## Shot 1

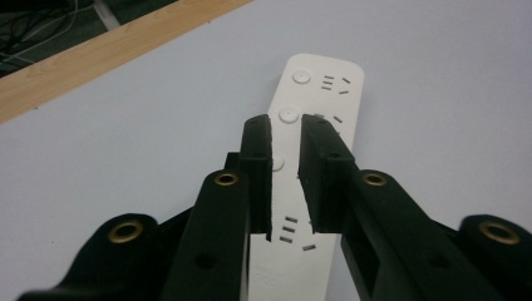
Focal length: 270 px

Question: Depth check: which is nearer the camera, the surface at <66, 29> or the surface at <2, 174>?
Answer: surface at <2, 174>

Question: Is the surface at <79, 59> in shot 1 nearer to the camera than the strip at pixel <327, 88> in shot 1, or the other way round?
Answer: strip at pixel <327, 88> in shot 1

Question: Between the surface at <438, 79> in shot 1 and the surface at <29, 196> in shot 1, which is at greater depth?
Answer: surface at <438, 79> in shot 1

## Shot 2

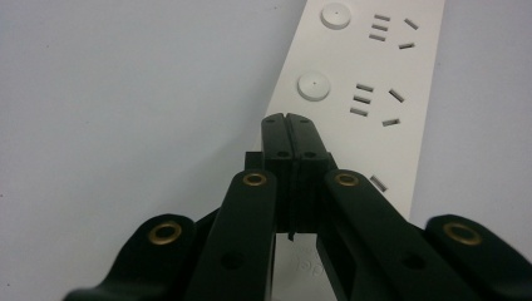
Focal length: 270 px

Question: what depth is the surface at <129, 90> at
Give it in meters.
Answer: 0.161

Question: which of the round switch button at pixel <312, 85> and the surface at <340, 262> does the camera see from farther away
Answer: round switch button at pixel <312, 85>

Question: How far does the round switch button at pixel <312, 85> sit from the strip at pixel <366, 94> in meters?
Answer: 0.024

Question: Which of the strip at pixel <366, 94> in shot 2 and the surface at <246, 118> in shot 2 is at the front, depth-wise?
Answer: strip at pixel <366, 94> in shot 2

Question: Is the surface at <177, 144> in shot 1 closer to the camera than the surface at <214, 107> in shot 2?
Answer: no

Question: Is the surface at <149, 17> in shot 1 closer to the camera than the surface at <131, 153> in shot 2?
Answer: no

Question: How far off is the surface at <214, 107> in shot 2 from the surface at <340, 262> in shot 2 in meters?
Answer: 0.113

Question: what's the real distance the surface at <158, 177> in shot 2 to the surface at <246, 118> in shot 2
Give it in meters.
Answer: 0.056

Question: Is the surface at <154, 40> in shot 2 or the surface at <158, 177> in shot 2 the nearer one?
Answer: surface at <158, 177> in shot 2

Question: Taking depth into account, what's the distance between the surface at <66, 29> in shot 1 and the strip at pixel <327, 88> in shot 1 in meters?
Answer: 1.640

